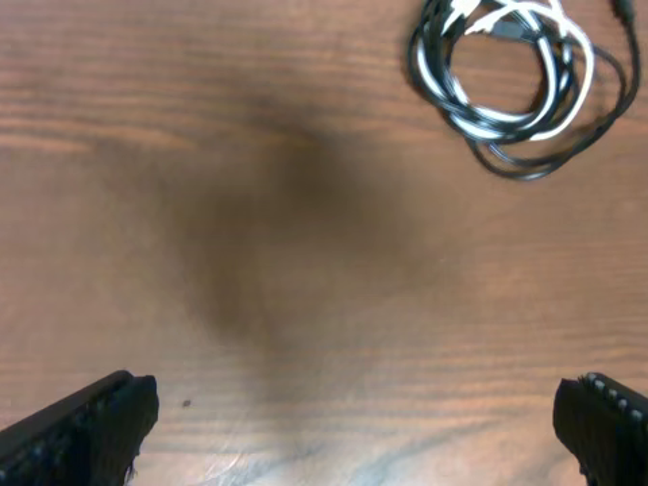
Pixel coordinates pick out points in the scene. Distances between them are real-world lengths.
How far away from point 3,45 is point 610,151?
0.41 meters

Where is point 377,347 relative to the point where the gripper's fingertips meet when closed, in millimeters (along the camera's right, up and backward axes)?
(25, -28, -163)

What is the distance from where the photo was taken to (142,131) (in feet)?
0.92

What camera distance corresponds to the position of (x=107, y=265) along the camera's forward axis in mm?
260

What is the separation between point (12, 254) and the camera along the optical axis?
25.8cm

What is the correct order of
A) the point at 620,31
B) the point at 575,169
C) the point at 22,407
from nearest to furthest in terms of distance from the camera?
the point at 22,407, the point at 575,169, the point at 620,31

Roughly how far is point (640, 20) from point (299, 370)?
374 millimetres

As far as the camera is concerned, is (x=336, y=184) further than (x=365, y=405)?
Yes

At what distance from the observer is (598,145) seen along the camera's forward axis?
11.80 inches

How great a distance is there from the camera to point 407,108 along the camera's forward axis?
296 mm

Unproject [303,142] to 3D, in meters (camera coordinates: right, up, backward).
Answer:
(-0.013, 0.065, -0.285)

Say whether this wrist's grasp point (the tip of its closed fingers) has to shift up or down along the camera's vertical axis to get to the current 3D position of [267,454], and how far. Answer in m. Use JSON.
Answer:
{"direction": "down", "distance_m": 0.082}

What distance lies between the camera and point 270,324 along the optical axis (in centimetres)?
25.7

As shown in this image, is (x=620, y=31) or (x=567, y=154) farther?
(x=620, y=31)

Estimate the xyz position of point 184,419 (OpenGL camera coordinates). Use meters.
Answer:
(-0.075, -0.096, -0.243)

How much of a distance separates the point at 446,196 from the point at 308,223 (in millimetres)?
92

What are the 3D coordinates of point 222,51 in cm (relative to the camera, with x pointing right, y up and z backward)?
(-6.7, 12.7, -29.6)

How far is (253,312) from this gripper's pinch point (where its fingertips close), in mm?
170

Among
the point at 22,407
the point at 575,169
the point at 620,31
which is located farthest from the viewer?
the point at 620,31

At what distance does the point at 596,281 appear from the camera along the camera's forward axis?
276 mm

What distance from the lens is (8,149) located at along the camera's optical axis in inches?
10.70

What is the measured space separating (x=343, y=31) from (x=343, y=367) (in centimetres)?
22.7

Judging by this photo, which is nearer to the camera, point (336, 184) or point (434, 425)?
point (434, 425)

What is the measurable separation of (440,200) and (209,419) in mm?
190

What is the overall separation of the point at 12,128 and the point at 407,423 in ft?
0.95

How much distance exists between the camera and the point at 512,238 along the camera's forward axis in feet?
0.92

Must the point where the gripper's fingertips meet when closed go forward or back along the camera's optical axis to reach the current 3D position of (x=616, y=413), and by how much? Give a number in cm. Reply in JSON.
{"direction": "back", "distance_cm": 1.9}
